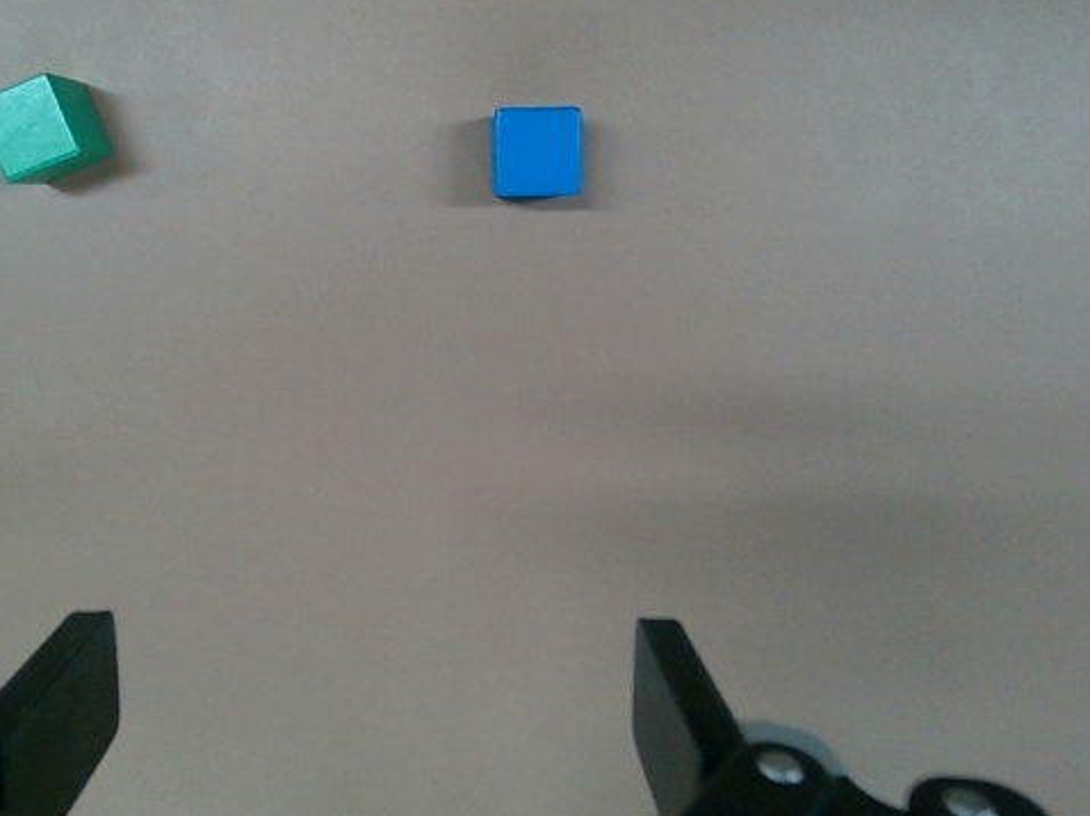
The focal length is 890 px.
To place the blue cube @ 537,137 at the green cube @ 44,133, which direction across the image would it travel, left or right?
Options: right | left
left
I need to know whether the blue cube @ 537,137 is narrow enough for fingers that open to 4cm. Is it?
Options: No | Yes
No
